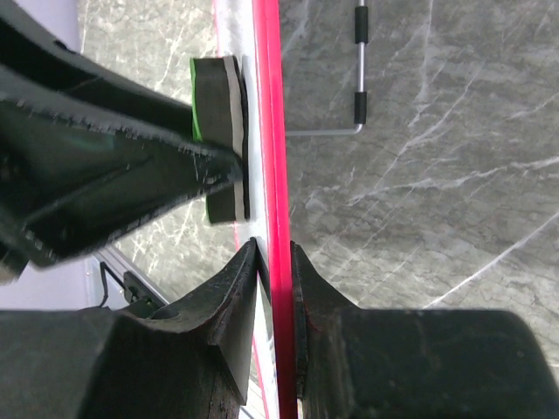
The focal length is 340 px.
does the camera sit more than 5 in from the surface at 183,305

no

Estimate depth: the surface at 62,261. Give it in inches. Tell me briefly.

Roughly 5.3 in from the viewpoint.

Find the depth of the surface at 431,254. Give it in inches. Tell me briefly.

11.1 in, roughly.

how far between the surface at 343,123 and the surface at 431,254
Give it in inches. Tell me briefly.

It comes to 5.3 in.

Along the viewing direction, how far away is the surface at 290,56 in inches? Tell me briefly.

12.7 in or so.

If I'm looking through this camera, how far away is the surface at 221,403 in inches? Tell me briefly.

2.9 in or so.

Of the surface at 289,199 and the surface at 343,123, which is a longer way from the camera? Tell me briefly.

The farther one is the surface at 289,199.

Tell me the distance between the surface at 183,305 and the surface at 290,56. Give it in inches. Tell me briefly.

About 11.7 in apart.

